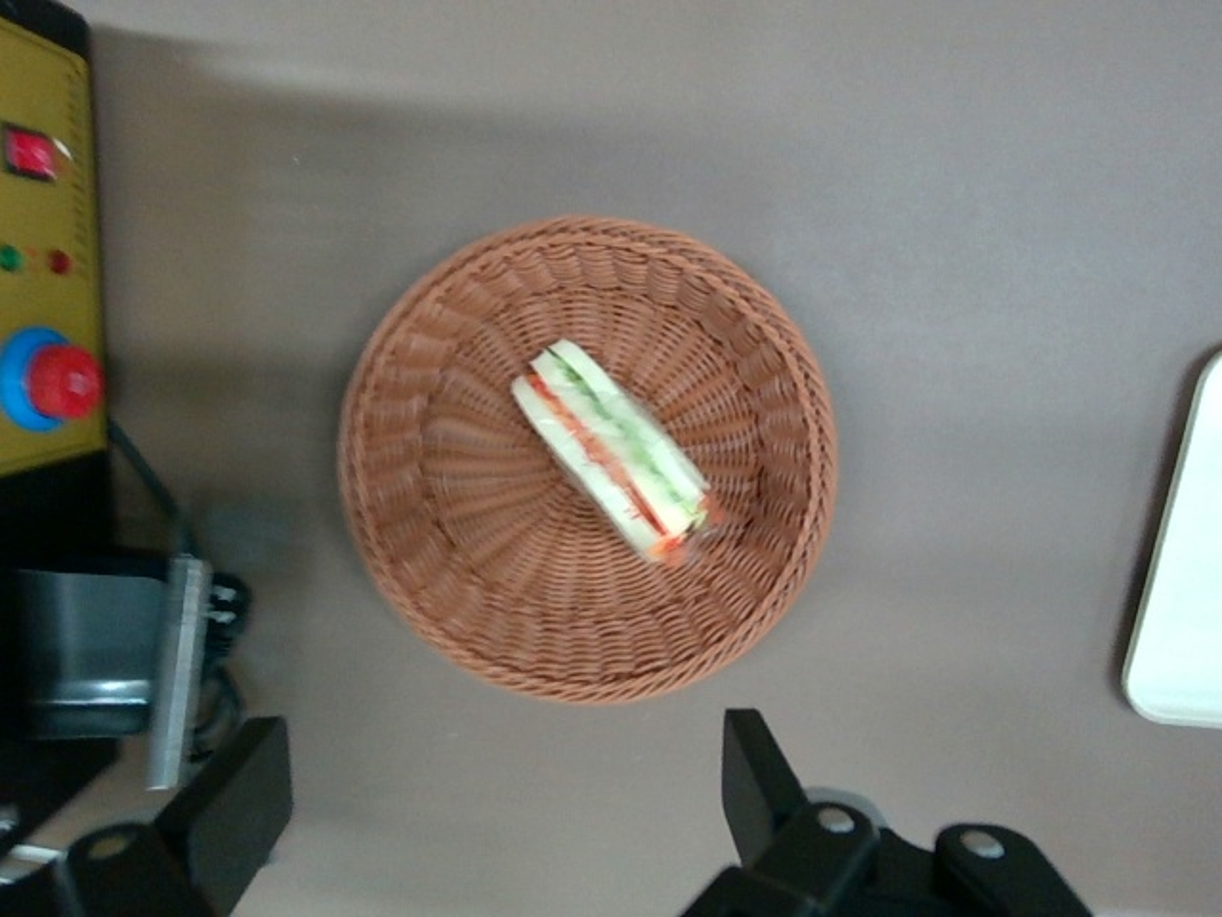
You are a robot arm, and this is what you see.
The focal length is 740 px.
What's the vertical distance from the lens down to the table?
around 48.1 cm
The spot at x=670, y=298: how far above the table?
around 1.9 cm
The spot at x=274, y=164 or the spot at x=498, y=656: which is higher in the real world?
the spot at x=498, y=656
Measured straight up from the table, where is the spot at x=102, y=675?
around 6.5 cm
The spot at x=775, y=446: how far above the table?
around 2.8 cm
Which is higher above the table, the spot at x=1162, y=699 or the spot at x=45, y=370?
the spot at x=45, y=370
